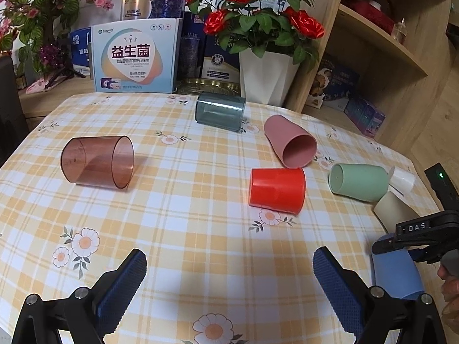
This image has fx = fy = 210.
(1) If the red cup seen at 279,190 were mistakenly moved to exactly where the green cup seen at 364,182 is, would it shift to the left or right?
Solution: right
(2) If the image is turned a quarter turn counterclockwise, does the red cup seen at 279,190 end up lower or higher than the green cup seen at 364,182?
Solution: lower
